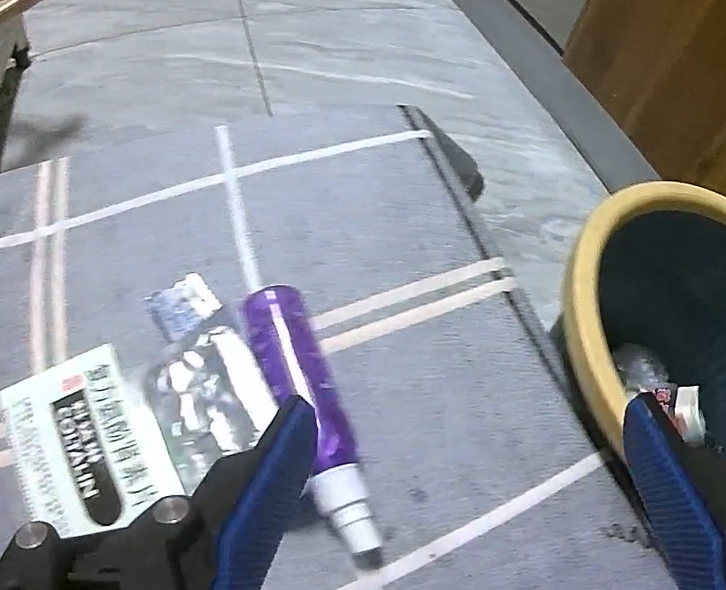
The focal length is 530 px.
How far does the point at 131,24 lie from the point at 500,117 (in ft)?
2.233

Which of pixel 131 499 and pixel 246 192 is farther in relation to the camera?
pixel 246 192

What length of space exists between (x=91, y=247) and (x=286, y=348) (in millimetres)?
144

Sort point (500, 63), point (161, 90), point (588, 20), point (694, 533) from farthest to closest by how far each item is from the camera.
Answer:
point (500, 63) → point (161, 90) → point (588, 20) → point (694, 533)

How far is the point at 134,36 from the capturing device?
777 mm

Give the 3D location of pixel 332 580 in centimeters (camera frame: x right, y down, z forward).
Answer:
(-1.8, 12.2, 20.3)

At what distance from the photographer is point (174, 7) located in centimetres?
84.2

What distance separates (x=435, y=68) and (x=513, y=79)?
0.143 meters

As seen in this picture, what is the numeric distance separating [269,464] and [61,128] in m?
0.742

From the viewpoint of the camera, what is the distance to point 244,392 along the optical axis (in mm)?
220

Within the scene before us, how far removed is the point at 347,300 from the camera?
28.1 cm

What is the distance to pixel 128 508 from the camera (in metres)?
0.192

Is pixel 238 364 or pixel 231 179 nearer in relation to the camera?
pixel 238 364

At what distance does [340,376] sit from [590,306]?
0.132m

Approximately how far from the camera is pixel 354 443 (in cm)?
22.3

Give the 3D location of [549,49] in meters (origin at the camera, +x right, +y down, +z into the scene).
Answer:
(0.283, -0.394, 0.732)

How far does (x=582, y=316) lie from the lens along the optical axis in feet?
0.816

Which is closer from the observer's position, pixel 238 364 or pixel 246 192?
pixel 238 364

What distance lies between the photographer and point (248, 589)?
0.245 ft

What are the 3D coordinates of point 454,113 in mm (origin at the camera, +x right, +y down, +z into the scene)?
(131, -272, 747)

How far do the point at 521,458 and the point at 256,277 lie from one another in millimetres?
166

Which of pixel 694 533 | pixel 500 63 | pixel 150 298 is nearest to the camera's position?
pixel 694 533

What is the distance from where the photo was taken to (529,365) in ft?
0.877
